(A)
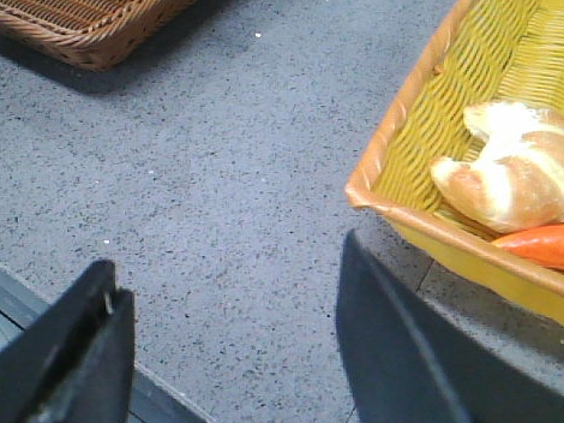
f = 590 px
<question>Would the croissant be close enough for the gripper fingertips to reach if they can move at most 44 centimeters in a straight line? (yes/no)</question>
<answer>yes</answer>
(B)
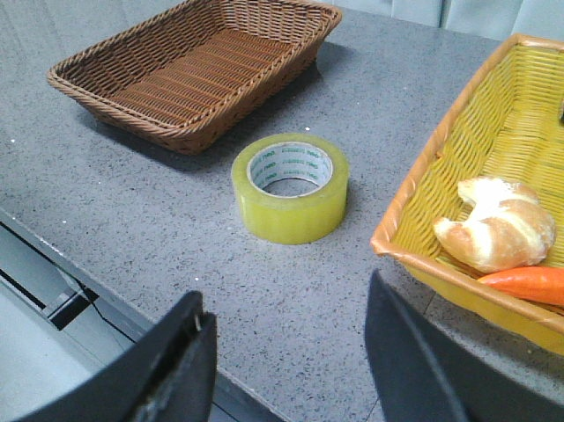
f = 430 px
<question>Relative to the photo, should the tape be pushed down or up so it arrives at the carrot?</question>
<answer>down</answer>
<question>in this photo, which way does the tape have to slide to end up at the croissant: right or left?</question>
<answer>right</answer>
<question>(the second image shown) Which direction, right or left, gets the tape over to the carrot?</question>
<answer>right</answer>
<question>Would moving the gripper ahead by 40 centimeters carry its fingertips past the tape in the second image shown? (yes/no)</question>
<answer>yes</answer>
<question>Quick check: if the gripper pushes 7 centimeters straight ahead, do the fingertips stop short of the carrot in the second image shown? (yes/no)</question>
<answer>yes</answer>
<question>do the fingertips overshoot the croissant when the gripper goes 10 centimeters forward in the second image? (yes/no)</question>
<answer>no</answer>
